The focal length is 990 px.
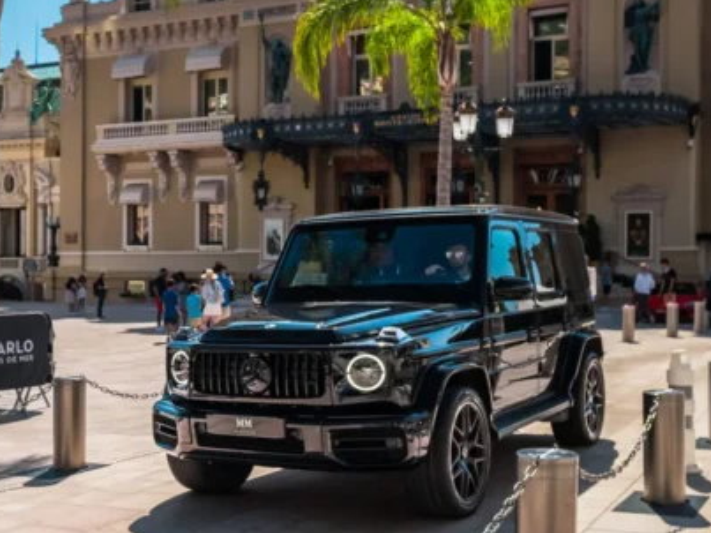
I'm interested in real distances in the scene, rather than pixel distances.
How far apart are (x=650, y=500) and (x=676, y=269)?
81.4ft

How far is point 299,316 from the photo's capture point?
6.95 m

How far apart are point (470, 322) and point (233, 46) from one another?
33915mm

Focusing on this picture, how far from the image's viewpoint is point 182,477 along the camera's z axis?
7.50 m

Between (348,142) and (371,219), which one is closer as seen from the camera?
(371,219)

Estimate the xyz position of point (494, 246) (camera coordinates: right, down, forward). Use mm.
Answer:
(1084, -158, 7733)

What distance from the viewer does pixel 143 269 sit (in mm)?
41134

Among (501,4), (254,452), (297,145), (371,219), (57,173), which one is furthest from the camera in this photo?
(57,173)

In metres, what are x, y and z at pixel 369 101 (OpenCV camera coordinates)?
(0.50, -5.88, 35.40)

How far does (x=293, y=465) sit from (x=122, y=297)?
36368 mm

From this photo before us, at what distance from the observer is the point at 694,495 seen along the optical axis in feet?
24.8

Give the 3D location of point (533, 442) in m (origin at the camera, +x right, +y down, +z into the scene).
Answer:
(1.73, 1.71, 9.67)

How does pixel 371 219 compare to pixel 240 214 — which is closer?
pixel 371 219

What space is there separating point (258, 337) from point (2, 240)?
149 feet

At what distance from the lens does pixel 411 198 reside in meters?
35.6

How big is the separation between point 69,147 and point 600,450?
3785cm

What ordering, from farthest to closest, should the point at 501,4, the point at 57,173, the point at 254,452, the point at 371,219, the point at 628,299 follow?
the point at 57,173, the point at 628,299, the point at 501,4, the point at 371,219, the point at 254,452

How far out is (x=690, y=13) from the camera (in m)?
30.3

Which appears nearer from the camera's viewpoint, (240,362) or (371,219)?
(240,362)

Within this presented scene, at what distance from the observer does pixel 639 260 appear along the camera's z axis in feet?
103

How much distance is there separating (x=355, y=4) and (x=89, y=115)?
24567 mm

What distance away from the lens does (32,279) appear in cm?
4552

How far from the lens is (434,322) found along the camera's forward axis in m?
6.83
